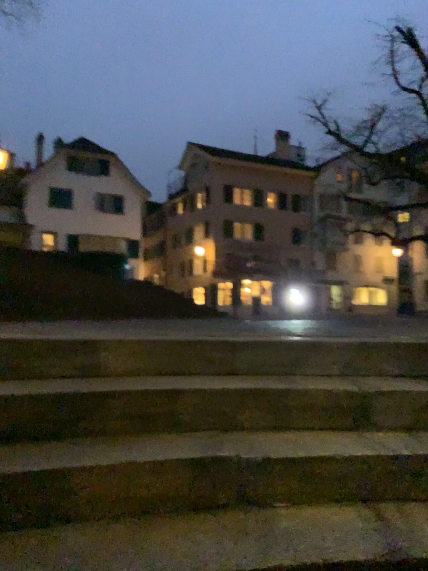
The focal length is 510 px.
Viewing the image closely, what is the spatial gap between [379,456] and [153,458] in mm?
741

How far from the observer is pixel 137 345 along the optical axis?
84.5 inches

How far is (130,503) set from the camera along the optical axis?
4.76ft

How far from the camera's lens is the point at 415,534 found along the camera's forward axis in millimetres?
1427

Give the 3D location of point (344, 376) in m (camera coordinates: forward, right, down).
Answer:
(2.23, 0.58, 0.40)

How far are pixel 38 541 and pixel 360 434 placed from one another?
112 cm

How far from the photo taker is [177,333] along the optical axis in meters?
2.23

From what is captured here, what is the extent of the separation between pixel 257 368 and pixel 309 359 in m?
0.25

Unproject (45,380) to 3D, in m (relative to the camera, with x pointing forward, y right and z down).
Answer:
(1.73, -0.58, 0.33)

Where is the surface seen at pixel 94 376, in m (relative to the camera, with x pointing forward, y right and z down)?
(1.95, -0.46, 0.35)

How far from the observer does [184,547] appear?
1.29 m

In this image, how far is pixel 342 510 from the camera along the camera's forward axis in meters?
1.55

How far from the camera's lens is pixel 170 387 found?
183 centimetres

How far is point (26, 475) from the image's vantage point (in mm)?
1372

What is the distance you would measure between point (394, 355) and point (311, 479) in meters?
0.94

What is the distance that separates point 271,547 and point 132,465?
0.45m

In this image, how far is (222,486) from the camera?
1.54 metres

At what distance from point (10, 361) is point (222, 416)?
2.69 ft
